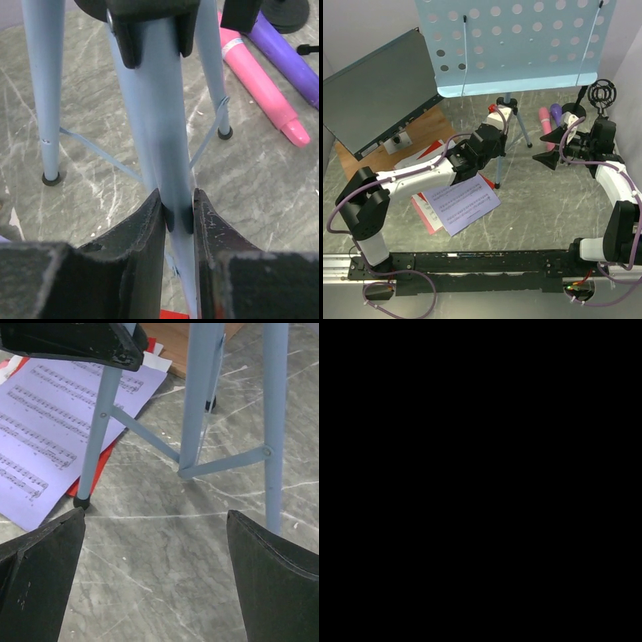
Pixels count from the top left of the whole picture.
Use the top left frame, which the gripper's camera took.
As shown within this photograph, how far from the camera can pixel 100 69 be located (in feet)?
1.399

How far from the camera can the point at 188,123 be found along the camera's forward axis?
1.278 feet

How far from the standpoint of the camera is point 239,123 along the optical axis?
0.387 m

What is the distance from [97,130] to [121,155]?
49 millimetres

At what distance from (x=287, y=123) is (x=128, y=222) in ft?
1.058

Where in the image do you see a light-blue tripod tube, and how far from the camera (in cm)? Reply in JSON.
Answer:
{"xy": [168, 134], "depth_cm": 9.1}

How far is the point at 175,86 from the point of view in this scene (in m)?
0.081

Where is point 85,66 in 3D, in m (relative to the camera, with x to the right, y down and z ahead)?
(-0.105, -0.134, 0.429)

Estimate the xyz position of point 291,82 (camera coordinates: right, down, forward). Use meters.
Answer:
(0.195, -0.113, 0.403)

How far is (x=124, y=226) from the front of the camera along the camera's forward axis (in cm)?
9.5

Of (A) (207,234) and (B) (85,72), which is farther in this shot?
(B) (85,72)

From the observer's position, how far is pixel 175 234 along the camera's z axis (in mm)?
133

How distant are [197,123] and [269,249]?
0.605 ft

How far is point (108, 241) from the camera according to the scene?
82mm

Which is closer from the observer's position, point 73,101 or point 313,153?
point 313,153

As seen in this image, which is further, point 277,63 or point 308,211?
point 277,63

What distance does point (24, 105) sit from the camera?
407 mm

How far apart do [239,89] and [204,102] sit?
0.058 metres
